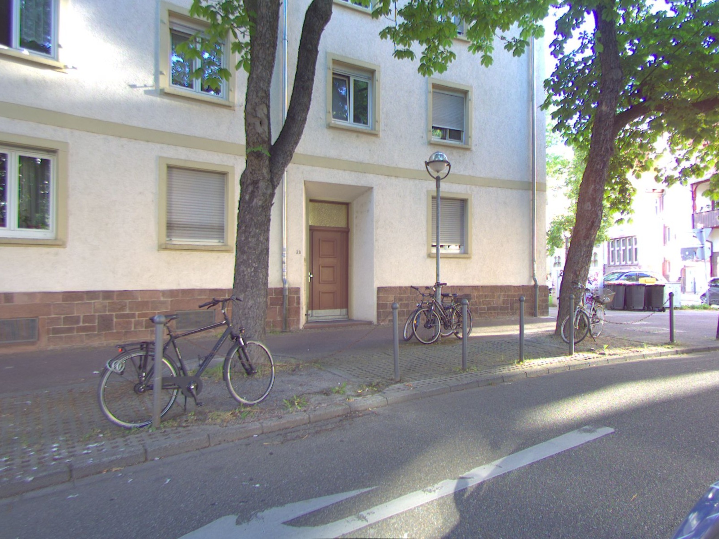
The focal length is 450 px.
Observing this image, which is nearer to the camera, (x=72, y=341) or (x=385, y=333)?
(x=72, y=341)

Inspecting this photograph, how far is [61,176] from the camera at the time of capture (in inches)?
312

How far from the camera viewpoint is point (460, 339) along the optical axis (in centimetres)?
902

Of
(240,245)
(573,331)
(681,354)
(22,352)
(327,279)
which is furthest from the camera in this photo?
(327,279)

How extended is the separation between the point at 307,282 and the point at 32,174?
584cm

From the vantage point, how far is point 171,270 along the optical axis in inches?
354

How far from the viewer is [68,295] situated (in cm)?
794

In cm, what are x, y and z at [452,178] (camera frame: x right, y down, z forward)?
(261, -247, 1246)

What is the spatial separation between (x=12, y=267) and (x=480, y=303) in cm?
1065

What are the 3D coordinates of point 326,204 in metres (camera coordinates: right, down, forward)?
(-0.98, -1.90, 13.52)

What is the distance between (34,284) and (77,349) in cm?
128

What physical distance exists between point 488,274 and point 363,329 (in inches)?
183

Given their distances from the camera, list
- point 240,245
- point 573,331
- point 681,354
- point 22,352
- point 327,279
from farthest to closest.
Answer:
1. point 327,279
2. point 573,331
3. point 681,354
4. point 22,352
5. point 240,245

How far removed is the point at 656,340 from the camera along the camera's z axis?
355 inches

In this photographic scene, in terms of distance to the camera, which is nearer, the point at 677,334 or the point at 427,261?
the point at 677,334

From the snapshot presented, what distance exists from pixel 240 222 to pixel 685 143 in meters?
13.6

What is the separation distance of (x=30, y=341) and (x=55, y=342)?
0.36 metres

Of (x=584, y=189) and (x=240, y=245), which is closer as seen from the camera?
(x=240, y=245)

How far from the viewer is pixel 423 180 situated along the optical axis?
39.6 ft

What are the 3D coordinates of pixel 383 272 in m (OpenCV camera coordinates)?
(0.64, 0.07, 11.55)

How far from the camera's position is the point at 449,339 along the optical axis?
904 cm

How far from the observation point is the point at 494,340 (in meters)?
9.07

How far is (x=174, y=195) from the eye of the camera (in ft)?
30.1
